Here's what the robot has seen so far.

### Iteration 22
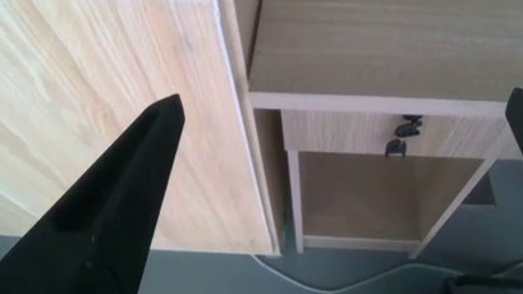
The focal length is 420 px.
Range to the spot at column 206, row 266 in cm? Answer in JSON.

{"value_cm": 103.9}

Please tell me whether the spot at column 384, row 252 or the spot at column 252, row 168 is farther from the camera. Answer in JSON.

{"value": "spot at column 384, row 252"}

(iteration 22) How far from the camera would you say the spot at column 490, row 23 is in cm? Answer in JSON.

{"value_cm": 43.9}


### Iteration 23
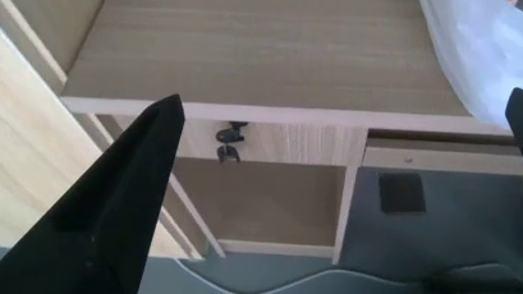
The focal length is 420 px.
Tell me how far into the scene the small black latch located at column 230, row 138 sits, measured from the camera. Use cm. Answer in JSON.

{"value_cm": 46.0}

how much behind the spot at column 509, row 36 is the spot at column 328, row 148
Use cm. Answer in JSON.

{"value_cm": 19.1}

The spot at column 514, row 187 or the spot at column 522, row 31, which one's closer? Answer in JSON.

{"value": "spot at column 522, row 31"}

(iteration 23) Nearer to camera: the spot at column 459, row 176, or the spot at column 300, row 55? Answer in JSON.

{"value": "spot at column 300, row 55"}

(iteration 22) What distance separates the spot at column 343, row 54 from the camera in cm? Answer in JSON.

{"value_cm": 43.2}

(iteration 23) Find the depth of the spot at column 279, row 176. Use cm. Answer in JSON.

{"value_cm": 101.0}

